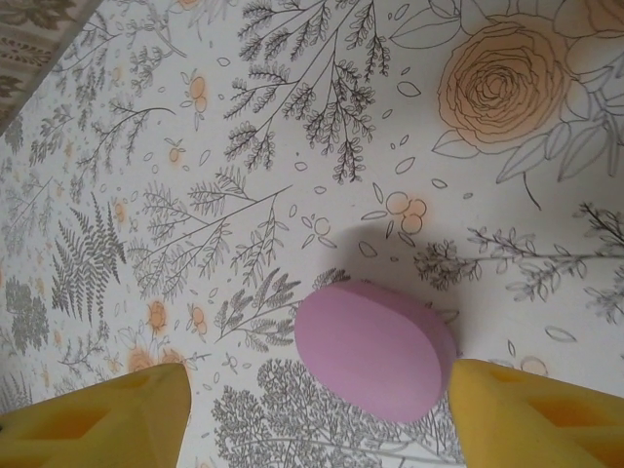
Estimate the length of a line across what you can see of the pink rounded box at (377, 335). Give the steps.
Physical span ≈ 4.3 cm
Edge pixels: (346, 400), (399, 293)
Span in the image = sqrt((399 - 346)^2 + (400 - 293)^2) = 119 px
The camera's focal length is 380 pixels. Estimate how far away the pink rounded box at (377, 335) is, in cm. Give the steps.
Distance from the camera = focal length * physical span / span in the image = 380 * 4.3 / 119 = 13.7 cm
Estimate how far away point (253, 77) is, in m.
0.186
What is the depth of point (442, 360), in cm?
12.0
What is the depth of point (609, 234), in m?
0.108
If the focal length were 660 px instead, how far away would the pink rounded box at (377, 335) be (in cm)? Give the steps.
Distance from the camera = focal length * physical span / span in the image = 660 * 4.3 / 119 = 23.8 cm
